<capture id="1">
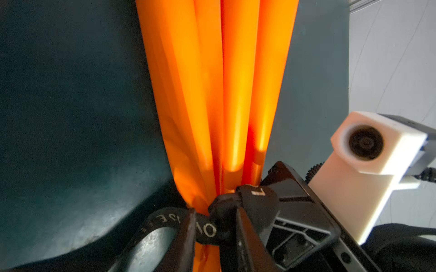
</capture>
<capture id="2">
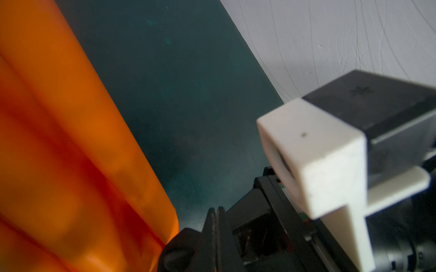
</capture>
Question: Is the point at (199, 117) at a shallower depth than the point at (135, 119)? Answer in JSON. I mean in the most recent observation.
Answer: {"value": false}

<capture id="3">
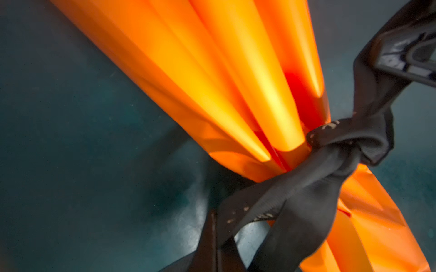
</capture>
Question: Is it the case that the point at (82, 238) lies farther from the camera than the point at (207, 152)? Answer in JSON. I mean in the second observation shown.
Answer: {"value": false}

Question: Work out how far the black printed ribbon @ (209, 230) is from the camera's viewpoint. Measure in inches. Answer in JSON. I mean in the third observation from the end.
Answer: {"value_in": 3.9}

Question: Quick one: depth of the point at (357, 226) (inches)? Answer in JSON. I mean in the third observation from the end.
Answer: {"value_in": 4.1}

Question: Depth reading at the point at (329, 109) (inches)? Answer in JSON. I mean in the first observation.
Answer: {"value_in": 15.3}

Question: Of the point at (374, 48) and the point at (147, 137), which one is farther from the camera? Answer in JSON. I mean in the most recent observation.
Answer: {"value": "point at (147, 137)"}

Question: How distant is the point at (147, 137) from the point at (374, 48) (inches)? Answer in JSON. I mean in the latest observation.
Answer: {"value_in": 6.0}

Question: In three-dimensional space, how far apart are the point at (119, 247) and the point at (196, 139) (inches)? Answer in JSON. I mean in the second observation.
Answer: {"value_in": 6.8}

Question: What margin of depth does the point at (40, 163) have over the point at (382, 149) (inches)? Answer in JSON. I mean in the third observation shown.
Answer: {"value_in": 0.9}

